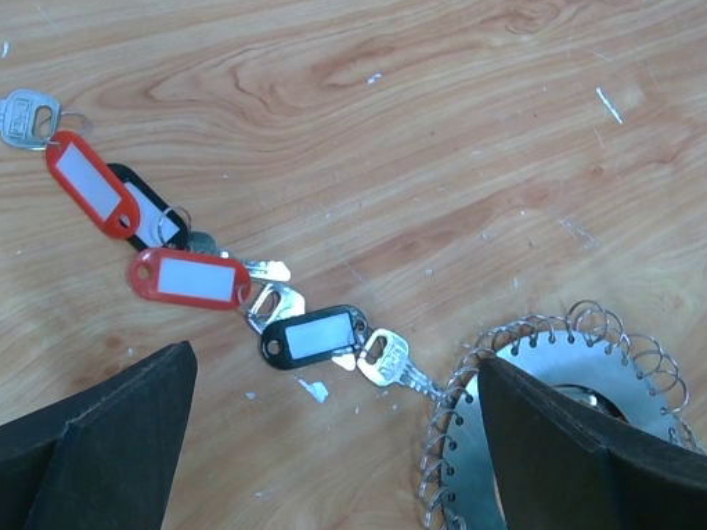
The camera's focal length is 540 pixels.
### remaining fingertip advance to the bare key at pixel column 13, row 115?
110 millimetres.

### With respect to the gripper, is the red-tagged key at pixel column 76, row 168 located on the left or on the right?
Left.

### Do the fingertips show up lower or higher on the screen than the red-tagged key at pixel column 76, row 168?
Lower.

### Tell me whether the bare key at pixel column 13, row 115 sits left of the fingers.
Yes.

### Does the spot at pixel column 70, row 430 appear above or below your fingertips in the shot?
Below.

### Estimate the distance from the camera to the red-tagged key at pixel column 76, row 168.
212 millimetres.

